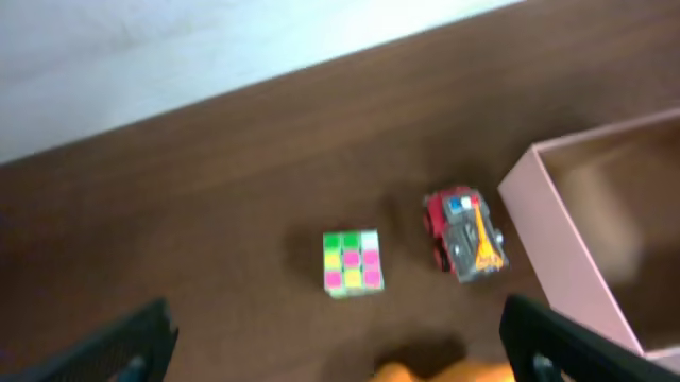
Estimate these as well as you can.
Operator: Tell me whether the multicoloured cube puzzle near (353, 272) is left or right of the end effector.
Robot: right
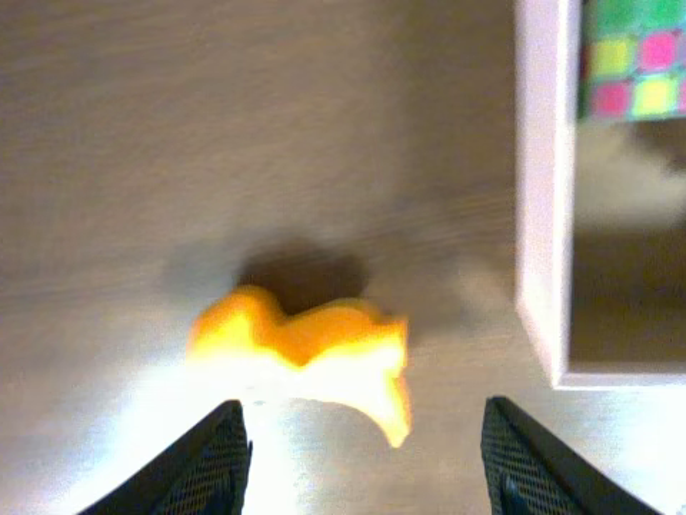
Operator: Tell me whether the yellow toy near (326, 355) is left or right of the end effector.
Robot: left
